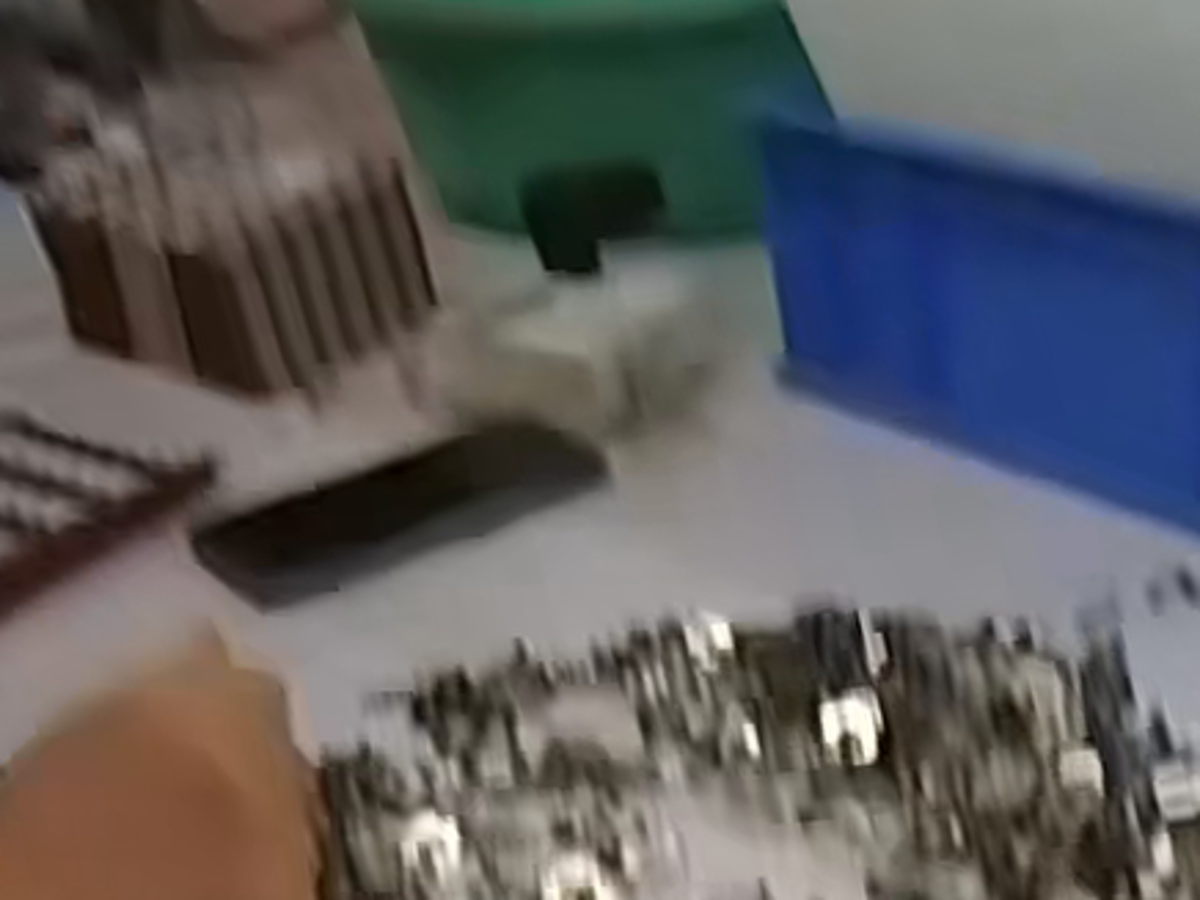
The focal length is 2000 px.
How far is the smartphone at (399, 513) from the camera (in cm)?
82.2
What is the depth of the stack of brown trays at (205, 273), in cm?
97.5
